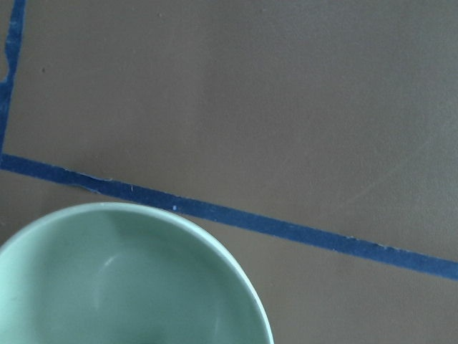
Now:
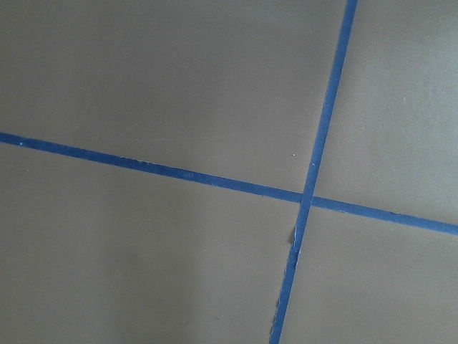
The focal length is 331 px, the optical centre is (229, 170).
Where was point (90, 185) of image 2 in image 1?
[290, 284]
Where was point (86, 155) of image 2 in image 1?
[286, 231]
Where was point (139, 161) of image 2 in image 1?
[383, 246]
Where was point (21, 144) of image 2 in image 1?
[175, 208]
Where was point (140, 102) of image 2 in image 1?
[391, 141]
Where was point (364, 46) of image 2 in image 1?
out of view
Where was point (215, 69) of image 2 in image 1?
out of view
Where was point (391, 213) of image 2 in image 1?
out of view
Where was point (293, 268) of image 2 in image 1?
out of view
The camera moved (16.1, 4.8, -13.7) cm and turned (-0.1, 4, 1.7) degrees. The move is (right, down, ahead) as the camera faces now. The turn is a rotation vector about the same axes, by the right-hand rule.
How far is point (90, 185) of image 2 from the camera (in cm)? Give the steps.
Match in image 1: (290, 284)
Lens distortion: small
Without the rotation = (290, 284) rotated by (0.1, -4, -1.7) degrees = (270, 281)
Shift in x = 270 - 90 = 180 px
Pixels from centre = 270 - 229 = 41 px
Depth = (focal length * move right - pixels from centre * move ahead) / shift = (331 * 16.1 - 41 * (-13.7)) / 180 = (5329.1 - (-561.7)) / 180 = 5890.8 / 180 = 32.7 cm
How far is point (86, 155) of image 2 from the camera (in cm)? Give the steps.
Match in image 1: (286, 231)
Lens distortion: small
Without the rotation = (286, 231) rotated by (0.1, -4, -1.7) degrees = (264, 228)
Shift in x = 264 - 86 = 178 px
Pixels from centre = 264 - 229 = 35 px
Depth = (focal length * move right - pixels from centre * move ahead) / shift = (331 * 16.1 - 35 * (-13.7)) / 178 = (5329.1 - (-479.5)) / 178 = 5808.6 / 178 = 32.6 cm
